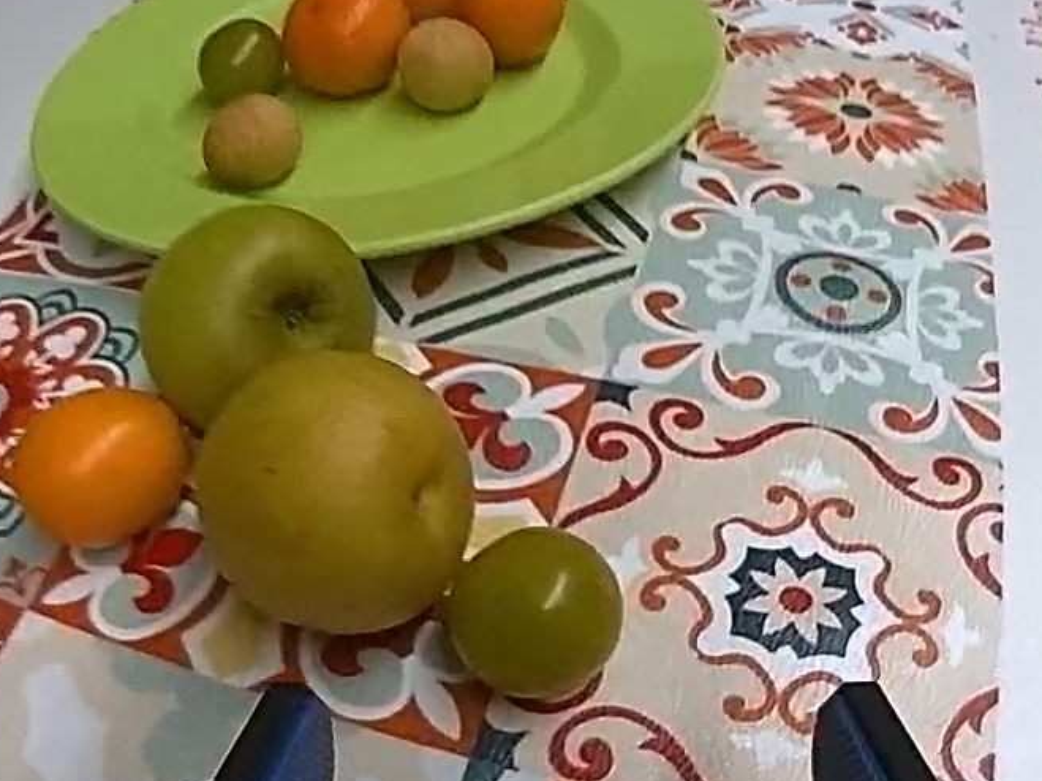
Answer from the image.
Operator: If a curtain were drawn across the photo starting from the right edge, would the yellow-green pear be hidden before the centre is?
Robot: no
Operator: If the camera pans left, will the green apple drift toward the middle of the frame?
Robot: yes
Operator: Is the x-value of the yellow-green pear larger than that of the small green fruit at (536, 611) in the image?
Robot: no
Operator: Which is safer from a crop that removes the bottom part of the photo, the yellow-green pear or the green apple?
Robot: the green apple
